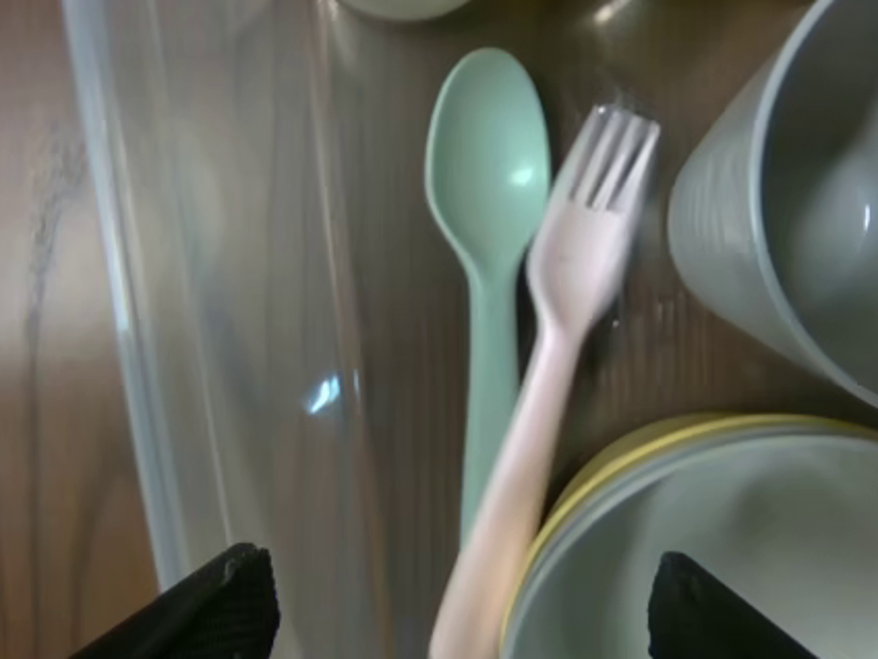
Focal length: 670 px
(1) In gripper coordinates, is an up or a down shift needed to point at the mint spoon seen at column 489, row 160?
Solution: Up
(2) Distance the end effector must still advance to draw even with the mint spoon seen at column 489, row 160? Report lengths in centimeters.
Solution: 11.6 centimeters
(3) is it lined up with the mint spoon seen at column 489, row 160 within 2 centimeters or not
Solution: No
